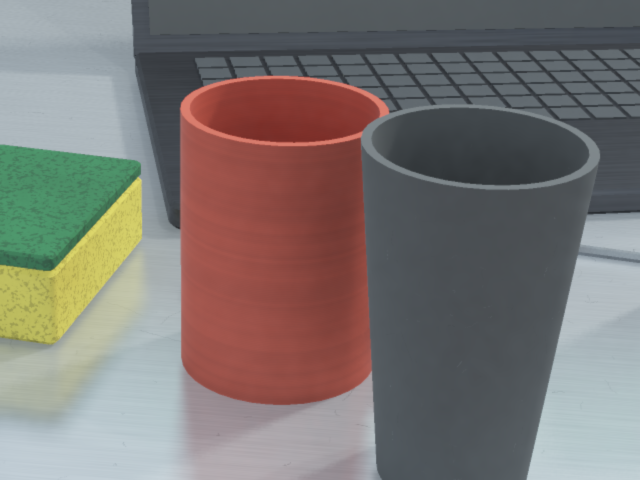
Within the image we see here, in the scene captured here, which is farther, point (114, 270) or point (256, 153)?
point (114, 270)

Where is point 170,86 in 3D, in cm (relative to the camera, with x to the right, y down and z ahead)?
(-7.7, -7.9, 76.4)

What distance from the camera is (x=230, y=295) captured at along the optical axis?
488 millimetres

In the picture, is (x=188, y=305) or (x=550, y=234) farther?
(x=188, y=305)

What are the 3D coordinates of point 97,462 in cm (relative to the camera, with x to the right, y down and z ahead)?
(-7.0, 7.0, 46.5)

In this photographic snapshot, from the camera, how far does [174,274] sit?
59.0 centimetres

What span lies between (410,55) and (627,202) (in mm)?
205

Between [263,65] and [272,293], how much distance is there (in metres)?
0.337

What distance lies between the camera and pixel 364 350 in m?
0.512

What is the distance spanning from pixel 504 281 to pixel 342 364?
0.109m

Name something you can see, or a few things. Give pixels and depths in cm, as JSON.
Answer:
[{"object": "mug", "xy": [275, 238], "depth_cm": 47.6}]

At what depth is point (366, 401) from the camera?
50.6 centimetres

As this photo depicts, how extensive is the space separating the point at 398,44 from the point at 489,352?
445 mm

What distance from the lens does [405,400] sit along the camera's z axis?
43.6 centimetres

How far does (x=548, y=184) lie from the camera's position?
15.68 inches

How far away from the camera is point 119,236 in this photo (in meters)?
0.586

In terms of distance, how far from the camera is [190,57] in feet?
2.656

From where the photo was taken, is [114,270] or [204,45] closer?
[114,270]
